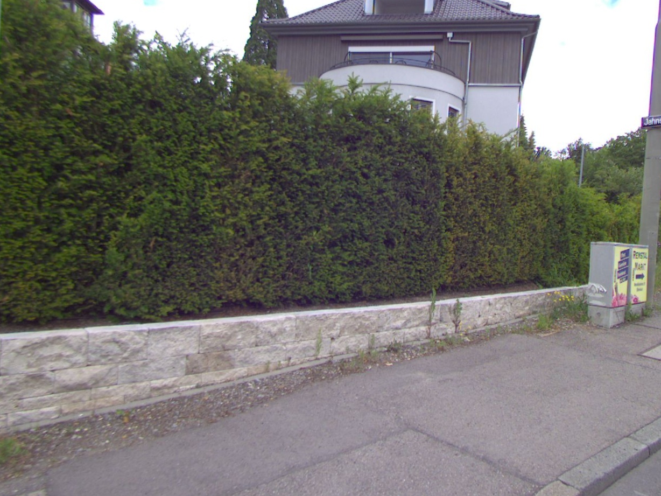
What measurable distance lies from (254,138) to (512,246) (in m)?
4.45

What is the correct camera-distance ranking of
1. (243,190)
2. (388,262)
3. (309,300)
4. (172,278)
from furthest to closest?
1. (388,262)
2. (309,300)
3. (243,190)
4. (172,278)

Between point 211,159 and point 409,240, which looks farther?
point 409,240

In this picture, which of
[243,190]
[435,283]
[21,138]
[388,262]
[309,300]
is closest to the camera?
[21,138]

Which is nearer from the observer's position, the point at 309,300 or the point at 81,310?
the point at 81,310

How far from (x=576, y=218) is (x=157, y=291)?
7498mm

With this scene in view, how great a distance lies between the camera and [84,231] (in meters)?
4.08

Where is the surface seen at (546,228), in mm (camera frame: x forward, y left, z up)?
(8459, -3502, 301)

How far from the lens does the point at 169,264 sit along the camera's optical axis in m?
4.54

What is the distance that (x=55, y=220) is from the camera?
13.3 ft

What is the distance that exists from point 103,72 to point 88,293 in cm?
161

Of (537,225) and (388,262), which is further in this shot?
(537,225)

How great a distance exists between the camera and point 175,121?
448 cm

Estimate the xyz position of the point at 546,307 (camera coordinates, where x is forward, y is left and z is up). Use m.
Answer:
(7.65, -3.16, -0.83)

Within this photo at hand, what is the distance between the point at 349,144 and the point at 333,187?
56cm

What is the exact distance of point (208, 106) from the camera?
15.2 feet

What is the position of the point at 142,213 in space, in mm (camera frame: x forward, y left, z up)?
(4275, 1459, 262)

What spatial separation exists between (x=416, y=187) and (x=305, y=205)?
66.6 inches

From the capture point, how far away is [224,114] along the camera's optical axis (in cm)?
468

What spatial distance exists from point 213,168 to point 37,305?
1.67m

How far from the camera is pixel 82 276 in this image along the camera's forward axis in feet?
13.5

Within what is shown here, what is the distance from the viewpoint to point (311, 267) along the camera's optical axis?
17.5 ft

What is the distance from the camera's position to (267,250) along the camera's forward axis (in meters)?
5.03
